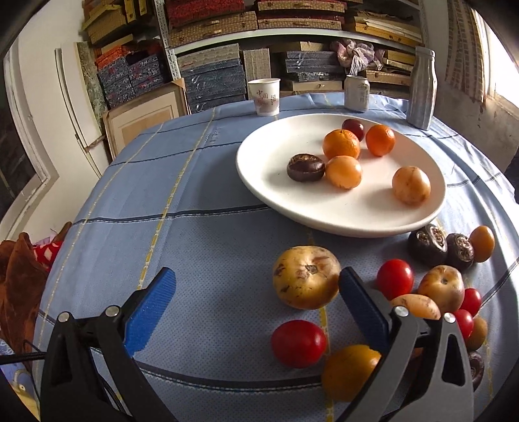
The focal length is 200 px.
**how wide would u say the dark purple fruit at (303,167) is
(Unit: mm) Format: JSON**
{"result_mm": 41}

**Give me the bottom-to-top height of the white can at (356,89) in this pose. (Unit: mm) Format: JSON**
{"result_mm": 85}

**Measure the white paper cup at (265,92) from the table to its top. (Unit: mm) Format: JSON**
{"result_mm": 77}

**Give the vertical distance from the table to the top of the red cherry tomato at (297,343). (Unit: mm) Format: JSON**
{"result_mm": 27}

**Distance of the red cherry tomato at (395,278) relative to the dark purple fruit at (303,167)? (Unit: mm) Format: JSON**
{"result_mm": 139}

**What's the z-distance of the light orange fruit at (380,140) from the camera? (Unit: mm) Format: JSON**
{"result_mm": 216}

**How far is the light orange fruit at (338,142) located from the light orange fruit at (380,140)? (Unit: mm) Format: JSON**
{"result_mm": 75}

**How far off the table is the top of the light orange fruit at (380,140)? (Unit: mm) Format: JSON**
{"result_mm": 49}

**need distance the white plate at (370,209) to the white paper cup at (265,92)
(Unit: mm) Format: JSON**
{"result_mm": 338}

